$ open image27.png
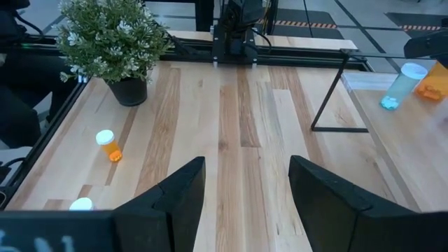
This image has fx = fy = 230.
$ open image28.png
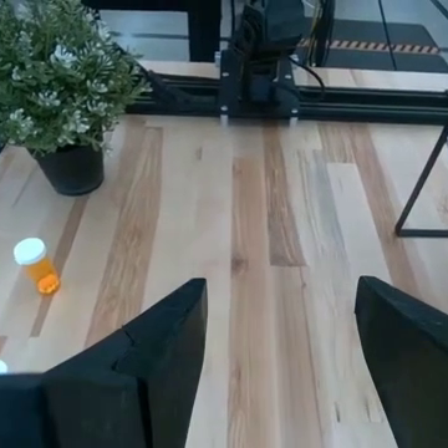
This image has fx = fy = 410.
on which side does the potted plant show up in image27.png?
Left
